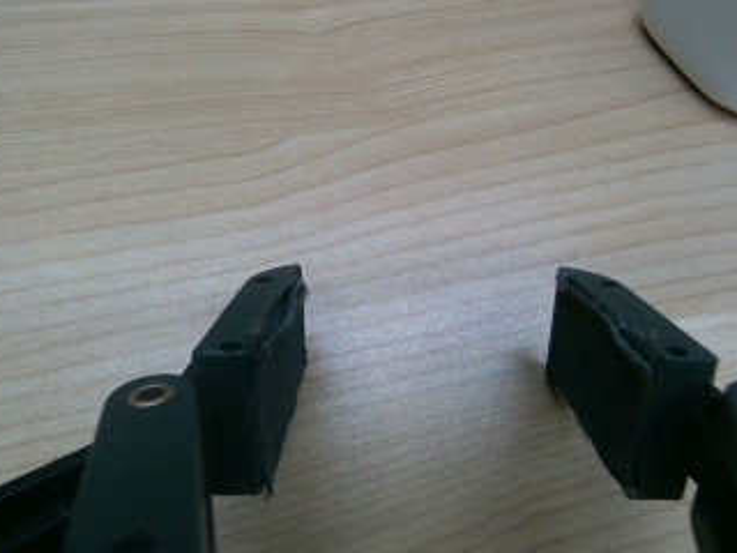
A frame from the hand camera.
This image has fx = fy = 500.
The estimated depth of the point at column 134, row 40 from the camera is 6.5 inches.
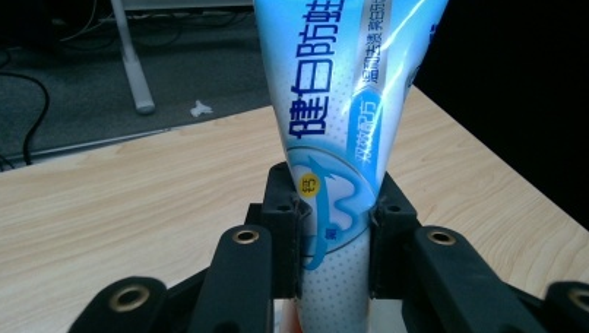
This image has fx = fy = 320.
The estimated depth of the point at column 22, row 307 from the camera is 9.8 inches.
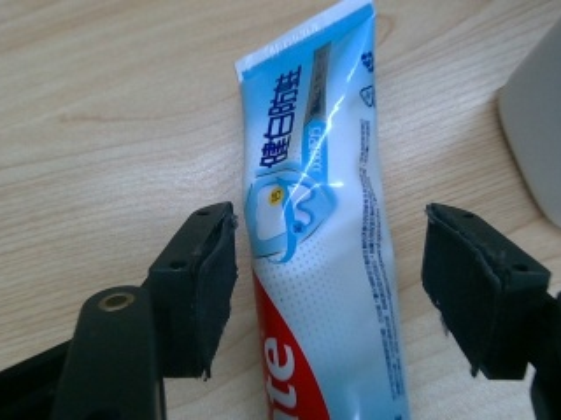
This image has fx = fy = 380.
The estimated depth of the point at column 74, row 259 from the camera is 5.6 inches.
